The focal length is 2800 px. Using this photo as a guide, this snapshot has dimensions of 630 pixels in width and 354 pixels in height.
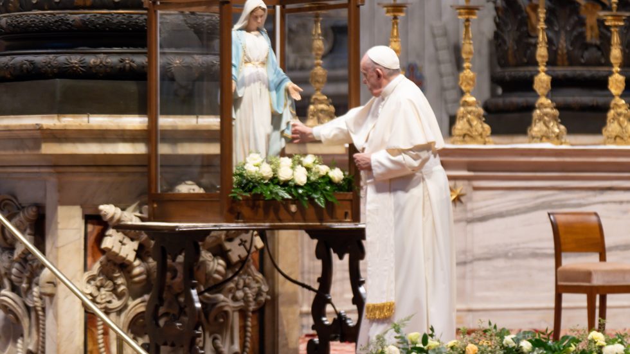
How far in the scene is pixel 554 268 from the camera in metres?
18.6

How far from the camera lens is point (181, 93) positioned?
1318cm

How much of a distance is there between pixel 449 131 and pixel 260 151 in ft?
33.4

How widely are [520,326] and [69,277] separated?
5.60 metres

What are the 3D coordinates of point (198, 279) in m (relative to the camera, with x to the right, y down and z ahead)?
(-0.58, 0.51, 13.91)

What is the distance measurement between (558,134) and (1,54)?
19.5 ft

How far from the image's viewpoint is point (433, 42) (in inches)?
930

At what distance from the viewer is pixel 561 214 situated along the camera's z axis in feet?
54.2

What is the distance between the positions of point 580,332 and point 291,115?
3.96m

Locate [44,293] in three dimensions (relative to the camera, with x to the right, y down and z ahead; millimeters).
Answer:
(-1301, 562, 13443)

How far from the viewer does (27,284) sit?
13.8m

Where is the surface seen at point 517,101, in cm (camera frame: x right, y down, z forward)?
(156, -58, 2157)

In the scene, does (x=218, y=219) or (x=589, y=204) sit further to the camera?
(x=589, y=204)

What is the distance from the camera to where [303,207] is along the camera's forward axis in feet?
43.2

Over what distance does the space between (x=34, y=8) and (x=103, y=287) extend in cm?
160

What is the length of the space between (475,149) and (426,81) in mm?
5222

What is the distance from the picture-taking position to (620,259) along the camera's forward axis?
18.7m

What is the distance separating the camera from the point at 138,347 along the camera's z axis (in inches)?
409

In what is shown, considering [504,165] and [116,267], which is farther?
[504,165]

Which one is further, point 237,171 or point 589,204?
point 589,204

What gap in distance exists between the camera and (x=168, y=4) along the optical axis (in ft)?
43.4
